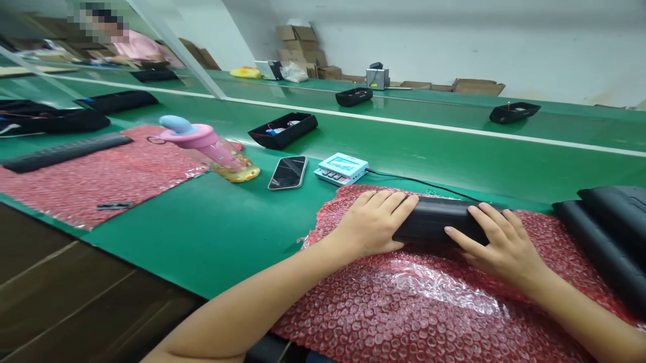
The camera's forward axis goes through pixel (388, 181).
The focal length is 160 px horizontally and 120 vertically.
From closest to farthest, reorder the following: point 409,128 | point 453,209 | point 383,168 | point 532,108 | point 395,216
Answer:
point 395,216
point 453,209
point 383,168
point 409,128
point 532,108

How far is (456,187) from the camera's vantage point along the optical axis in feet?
1.336

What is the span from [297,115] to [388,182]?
1.693ft

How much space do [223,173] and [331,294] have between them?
417 mm

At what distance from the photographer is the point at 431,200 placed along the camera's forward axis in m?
0.243

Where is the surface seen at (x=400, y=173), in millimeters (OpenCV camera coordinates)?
(35, -31, 454)

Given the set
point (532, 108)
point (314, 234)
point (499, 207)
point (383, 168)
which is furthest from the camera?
point (532, 108)

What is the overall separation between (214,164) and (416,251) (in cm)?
51.3

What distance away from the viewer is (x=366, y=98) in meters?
0.904

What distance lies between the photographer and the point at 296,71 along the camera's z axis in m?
1.280

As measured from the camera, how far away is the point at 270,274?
0.186 metres

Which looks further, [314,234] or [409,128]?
[409,128]

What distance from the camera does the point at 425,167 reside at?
0.489 m

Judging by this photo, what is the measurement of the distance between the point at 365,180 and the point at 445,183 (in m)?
0.210

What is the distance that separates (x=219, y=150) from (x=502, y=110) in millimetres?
960

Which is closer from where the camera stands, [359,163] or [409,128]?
[359,163]

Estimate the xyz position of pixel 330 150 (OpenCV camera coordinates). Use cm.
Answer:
(-19.4, -13.5, 53.9)

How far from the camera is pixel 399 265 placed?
26.2 cm

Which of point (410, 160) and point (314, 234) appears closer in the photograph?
point (314, 234)

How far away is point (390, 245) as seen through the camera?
22.1 centimetres

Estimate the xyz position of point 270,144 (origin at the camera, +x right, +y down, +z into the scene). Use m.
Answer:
(-0.385, -0.158, 0.522)

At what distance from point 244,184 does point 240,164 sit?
0.240 ft

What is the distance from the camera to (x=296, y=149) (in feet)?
1.772
